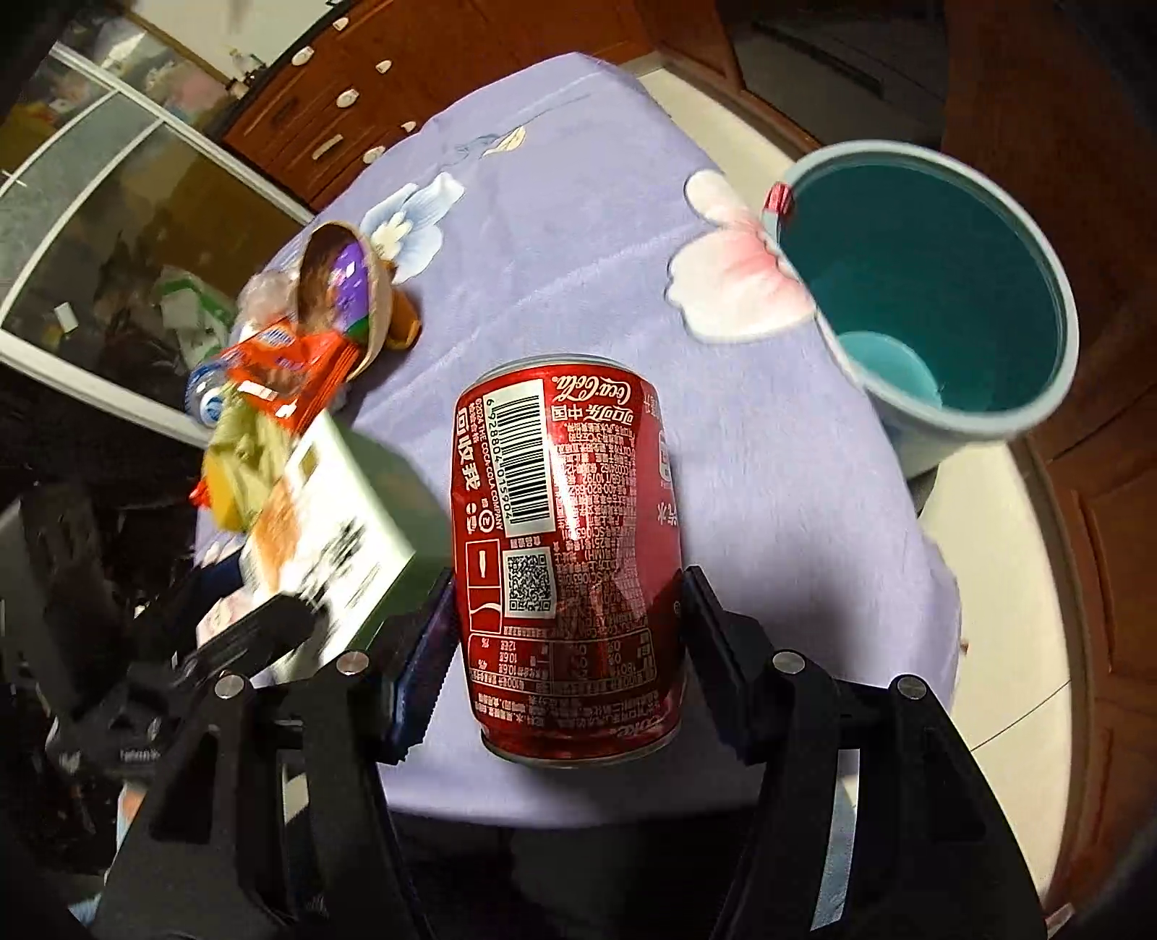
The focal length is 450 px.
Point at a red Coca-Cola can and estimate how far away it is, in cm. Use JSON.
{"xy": [568, 549], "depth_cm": 9.0}
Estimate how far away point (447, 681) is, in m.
0.185
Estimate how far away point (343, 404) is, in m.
0.252
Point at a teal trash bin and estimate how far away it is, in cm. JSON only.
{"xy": [933, 303], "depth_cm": 30.2}
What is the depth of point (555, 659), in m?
0.086
